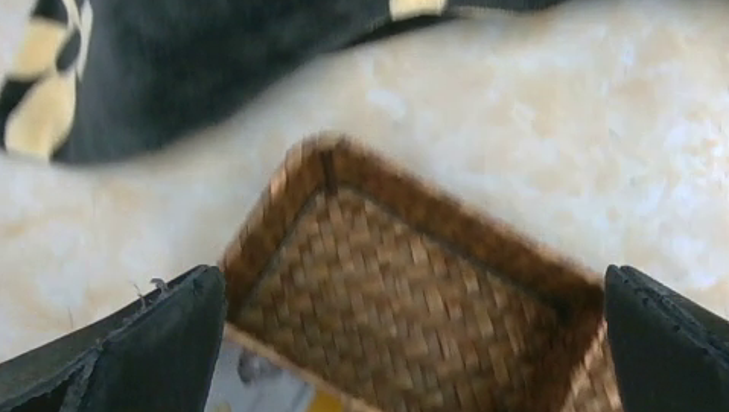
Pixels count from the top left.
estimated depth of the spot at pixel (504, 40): 15.5 in
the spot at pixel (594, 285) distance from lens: 10.9 in
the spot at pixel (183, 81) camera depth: 12.2 in
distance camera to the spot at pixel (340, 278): 13.8 in
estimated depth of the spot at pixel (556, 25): 15.6 in
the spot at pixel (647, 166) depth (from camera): 14.6 in
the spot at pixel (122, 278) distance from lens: 13.9 in
